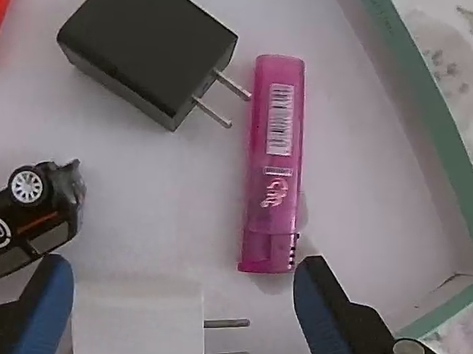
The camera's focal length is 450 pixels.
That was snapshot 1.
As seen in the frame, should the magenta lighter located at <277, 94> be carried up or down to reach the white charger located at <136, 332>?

down

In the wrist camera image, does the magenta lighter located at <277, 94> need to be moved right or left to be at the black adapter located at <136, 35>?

left

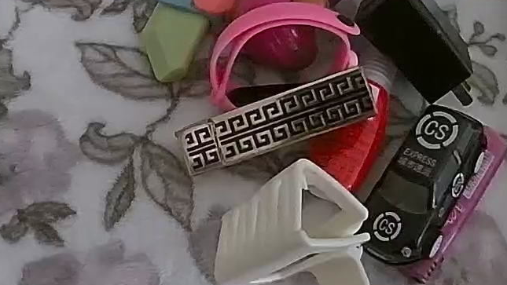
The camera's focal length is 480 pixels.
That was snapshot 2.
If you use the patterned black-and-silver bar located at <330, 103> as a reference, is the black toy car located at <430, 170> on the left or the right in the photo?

right

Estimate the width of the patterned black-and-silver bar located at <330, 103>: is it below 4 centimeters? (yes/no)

yes

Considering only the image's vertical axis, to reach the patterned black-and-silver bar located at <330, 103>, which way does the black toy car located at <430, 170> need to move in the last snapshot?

up

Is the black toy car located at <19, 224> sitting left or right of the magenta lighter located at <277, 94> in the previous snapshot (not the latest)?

left

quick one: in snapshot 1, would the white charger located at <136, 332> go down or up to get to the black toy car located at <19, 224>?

up

